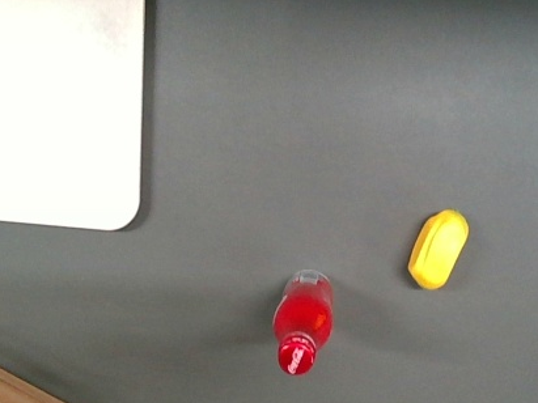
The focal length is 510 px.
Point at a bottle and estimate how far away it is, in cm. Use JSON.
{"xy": [303, 323], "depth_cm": 40.6}
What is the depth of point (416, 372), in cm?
56.8
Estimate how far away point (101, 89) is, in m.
0.513
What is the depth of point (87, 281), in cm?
55.4
